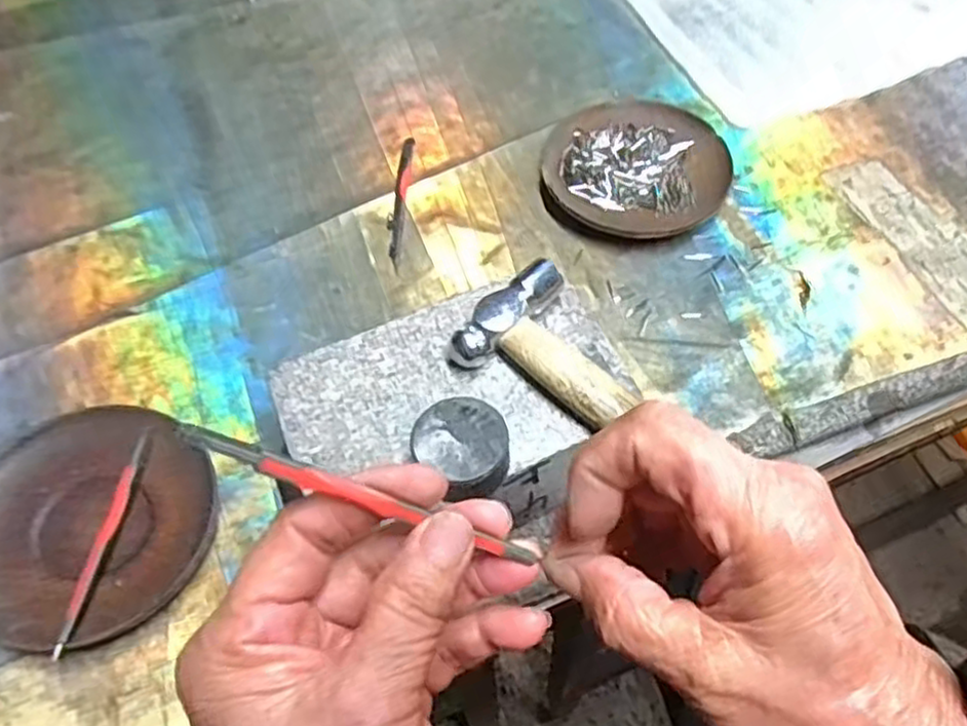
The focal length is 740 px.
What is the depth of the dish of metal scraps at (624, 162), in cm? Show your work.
Opposite edges: (539, 169), (733, 169)
Physical size ~ 12.3 cm
Apparent size = 733 - 539 = 194 px
Distance from the camera = focal length * physical size / apparent size = 740 * 12.3 / 194 = 46.9 cm
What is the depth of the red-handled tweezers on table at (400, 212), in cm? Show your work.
Opposite edges: (410, 136), (390, 259)
Physical size ~ 7.7 cm
Apparent size = sqrt((410 - 390)**2 + (259 - 136)**2) = 125 px
Distance from the camera = focal length * physical size / apparent size = 740 * 7.7 / 125 = 45.6 cm
